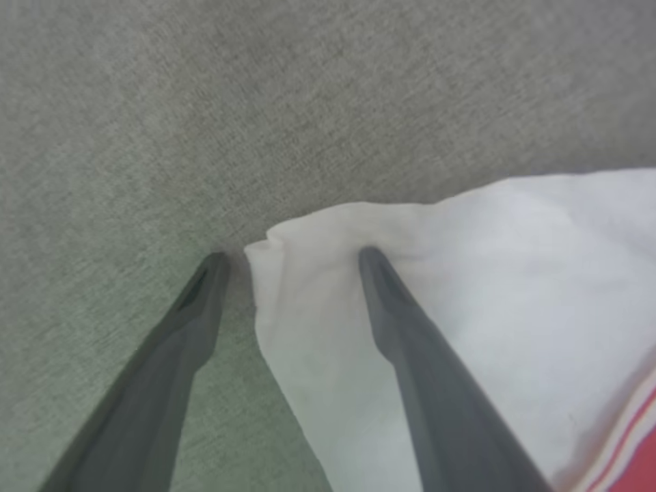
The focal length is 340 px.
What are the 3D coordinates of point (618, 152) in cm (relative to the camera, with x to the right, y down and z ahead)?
(7.1, -2.3, 8.1)

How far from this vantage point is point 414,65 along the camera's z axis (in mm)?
74

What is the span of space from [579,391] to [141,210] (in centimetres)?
13.2

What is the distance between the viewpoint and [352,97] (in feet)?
0.246

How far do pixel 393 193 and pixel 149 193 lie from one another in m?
0.060

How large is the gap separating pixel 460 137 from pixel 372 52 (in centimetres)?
2.8

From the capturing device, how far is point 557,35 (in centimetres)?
7.3

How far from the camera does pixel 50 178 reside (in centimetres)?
7.7

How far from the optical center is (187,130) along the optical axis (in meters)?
0.076

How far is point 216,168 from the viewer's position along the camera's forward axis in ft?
0.256

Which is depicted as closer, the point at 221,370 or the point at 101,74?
the point at 101,74

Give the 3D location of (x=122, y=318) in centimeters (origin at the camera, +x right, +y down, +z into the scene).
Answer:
(-5.5, 1.9, 8.7)

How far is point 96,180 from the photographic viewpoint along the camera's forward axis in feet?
0.255

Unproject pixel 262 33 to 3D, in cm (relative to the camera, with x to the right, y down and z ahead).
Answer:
(-1.5, -4.8, 7.1)

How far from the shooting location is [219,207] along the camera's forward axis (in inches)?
3.18

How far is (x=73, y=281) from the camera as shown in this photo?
0.084m

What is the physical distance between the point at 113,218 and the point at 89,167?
1.3 cm

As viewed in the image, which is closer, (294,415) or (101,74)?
(101,74)

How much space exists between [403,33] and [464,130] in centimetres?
2.6

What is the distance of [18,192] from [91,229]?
21mm
